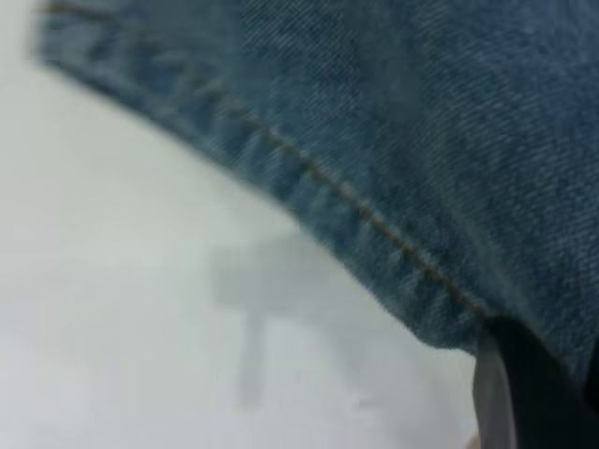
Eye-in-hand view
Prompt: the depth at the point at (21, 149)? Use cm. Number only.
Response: 21.2

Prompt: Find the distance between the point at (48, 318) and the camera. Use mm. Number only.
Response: 229

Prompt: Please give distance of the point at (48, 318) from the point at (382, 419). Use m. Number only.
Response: 0.137

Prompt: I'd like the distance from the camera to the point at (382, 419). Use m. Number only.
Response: 0.223

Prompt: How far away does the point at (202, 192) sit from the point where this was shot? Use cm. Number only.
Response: 20.8

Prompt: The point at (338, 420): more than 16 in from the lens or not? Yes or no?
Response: no

